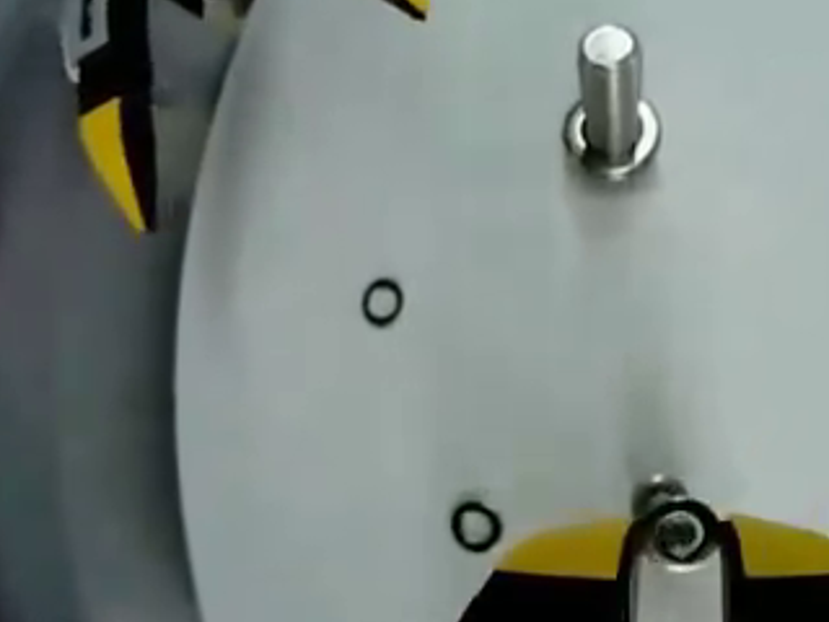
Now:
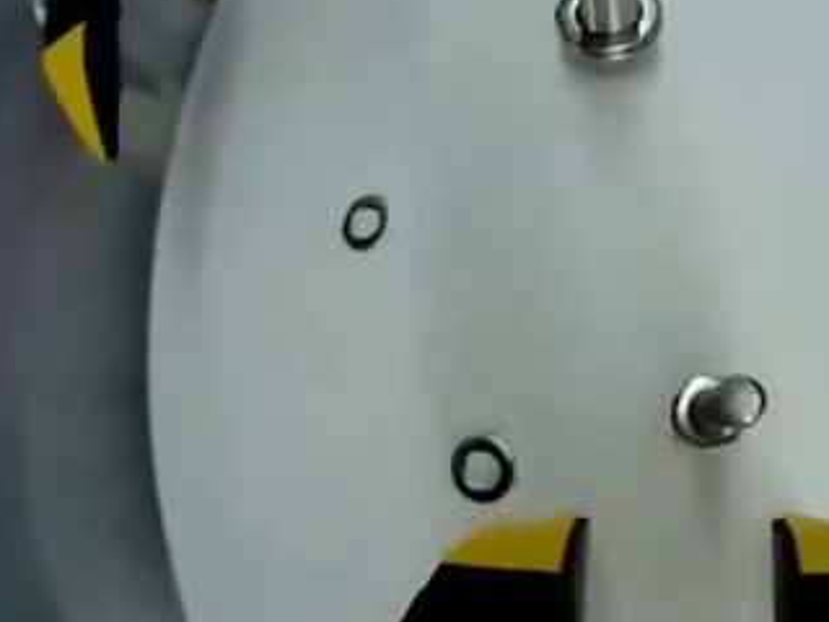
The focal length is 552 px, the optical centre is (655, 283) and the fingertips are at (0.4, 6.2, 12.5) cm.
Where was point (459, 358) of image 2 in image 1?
[460, 433]
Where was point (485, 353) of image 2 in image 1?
[482, 431]
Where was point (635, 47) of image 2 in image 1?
[633, 170]
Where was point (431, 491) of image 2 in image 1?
[431, 543]
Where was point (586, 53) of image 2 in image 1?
[588, 169]
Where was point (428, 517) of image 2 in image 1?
[429, 564]
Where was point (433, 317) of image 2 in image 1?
[439, 395]
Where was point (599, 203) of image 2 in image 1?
[589, 313]
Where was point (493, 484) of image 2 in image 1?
[486, 538]
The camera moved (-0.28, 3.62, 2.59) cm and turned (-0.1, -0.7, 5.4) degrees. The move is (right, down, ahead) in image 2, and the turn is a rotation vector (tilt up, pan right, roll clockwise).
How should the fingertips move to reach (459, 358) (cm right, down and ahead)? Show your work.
In image 1: (460, 433)
Lens distortion: too large to triangulate
Depth by eye ≈ 15.3 cm
Right of the camera ≈ -5.7 cm
Down from the camera ≈ 2.2 cm
From the fingertips = (right, down, depth) − fingertips = (-5.7, 2.2, 15.3) − (0.4, 6.2, 12.5) = (-6.1, -4.0, 2.8) cm
Between the fingers? no
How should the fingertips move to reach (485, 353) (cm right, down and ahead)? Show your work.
In image 1: (482, 431)
Lens distortion: too large to triangulate
Depth by eye ≈ 15.4 cm
Right of the camera ≈ -4.9 cm
Down from the camera ≈ 2.0 cm
From the fingertips = (right, down, depth) − fingertips = (-4.9, 2.0, 15.4) − (0.4, 6.2, 12.5) = (-5.3, -4.2, 2.9) cm
Between the fingers? no
